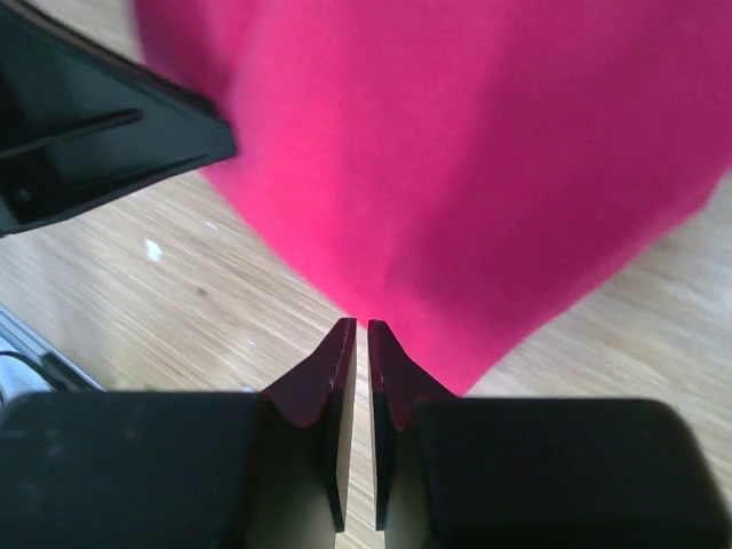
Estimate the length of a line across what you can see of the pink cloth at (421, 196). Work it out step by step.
True span ≈ 18.5 cm
Opposite edges: (225, 196), (707, 196)
Apparent span = 707 - 225 = 482 px
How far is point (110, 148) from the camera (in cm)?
15.8
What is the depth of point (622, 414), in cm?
3.4
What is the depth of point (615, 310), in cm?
15.1
